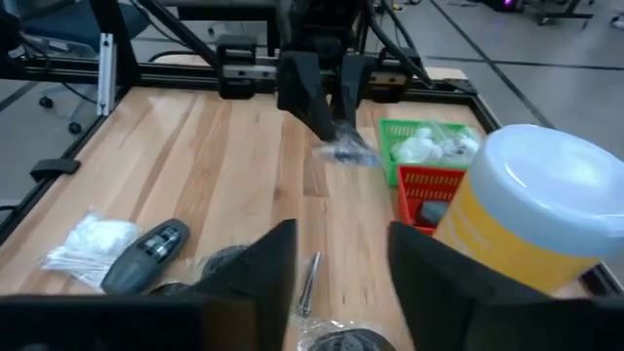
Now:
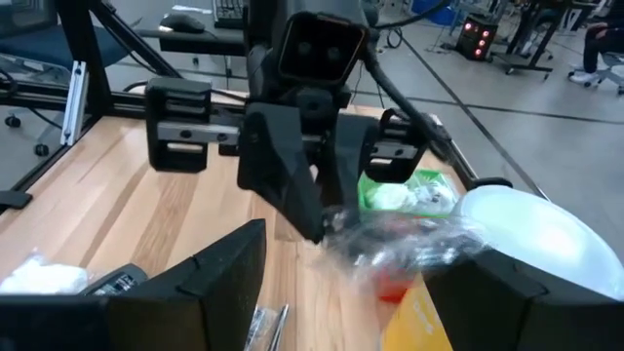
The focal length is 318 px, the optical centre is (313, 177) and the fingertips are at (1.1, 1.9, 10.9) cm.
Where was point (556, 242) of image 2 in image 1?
[578, 171]
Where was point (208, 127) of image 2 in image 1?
[255, 67]
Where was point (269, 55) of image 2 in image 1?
[294, 7]
